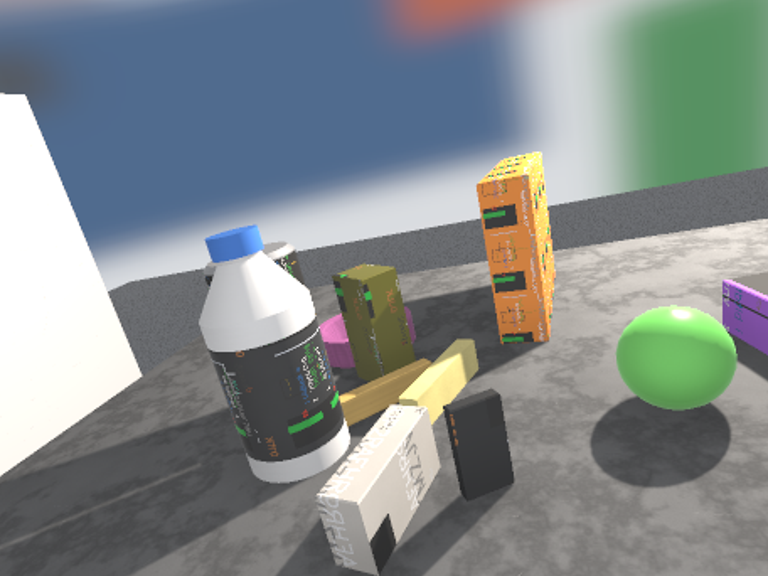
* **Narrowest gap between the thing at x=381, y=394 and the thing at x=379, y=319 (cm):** 1.2 cm
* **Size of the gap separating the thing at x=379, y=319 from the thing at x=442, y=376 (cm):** 3.0 cm
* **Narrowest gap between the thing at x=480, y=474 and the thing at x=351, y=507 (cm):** 1.8 cm
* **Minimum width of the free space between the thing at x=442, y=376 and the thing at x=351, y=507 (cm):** 3.0 cm
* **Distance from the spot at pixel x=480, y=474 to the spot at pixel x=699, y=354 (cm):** 12.3 cm
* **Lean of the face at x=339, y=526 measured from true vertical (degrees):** 0°
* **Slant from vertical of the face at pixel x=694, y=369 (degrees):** 12°
